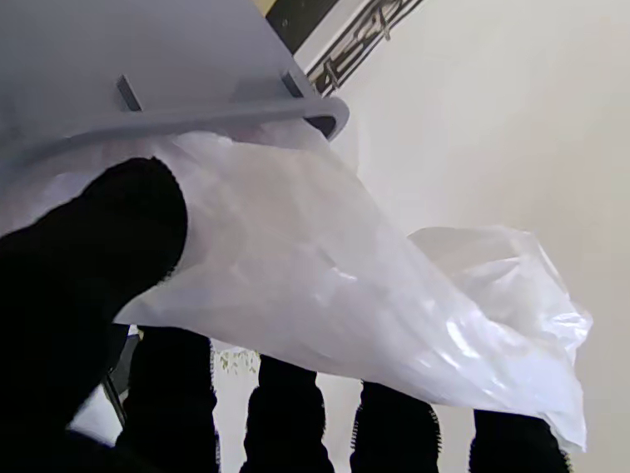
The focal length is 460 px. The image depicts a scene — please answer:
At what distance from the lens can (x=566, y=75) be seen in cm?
38.7

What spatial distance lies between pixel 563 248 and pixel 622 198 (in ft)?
0.177

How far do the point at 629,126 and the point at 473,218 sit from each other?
0.128 metres

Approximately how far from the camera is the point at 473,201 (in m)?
0.438

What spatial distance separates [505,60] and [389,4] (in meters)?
0.133

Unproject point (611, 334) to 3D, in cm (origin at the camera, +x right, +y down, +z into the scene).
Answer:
(22.2, 7.5, 38.4)

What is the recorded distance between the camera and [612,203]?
37.8cm

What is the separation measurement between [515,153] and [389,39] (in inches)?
6.67

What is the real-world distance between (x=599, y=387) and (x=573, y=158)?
0.180 metres

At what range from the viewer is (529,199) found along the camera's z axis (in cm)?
41.1

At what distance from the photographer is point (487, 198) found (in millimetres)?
431

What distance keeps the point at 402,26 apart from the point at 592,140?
20.0 centimetres

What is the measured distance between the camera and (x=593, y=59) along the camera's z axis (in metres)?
0.376

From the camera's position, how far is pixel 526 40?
40.0cm

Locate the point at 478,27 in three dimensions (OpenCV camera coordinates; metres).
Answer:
(0.138, -0.181, 0.420)

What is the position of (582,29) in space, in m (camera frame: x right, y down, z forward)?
(0.199, -0.156, 0.378)

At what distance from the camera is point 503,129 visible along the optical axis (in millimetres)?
418

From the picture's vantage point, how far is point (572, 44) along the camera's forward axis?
38.2 centimetres
